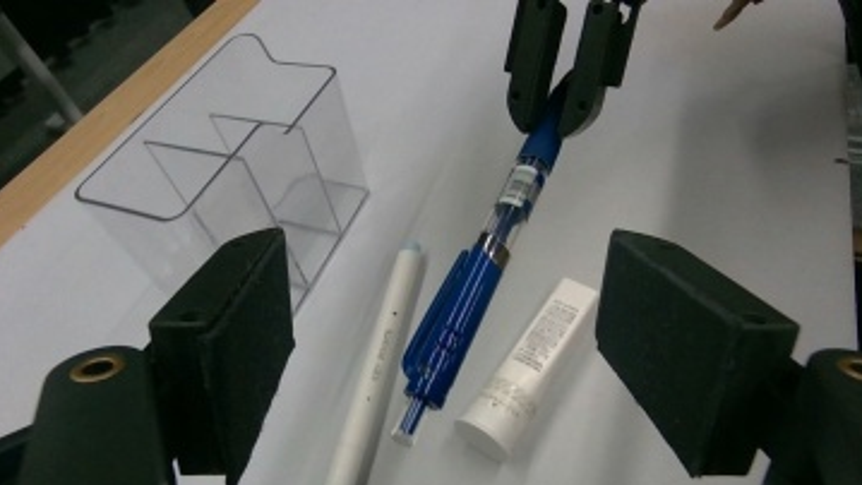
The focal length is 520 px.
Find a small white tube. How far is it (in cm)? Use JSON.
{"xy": [529, 366], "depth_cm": 22.4}
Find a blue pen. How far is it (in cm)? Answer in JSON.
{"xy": [464, 298], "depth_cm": 14.0}
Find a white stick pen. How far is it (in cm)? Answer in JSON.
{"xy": [373, 370], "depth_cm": 24.8}
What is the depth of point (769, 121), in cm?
31.7
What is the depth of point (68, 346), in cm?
30.5
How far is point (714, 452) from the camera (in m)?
0.079
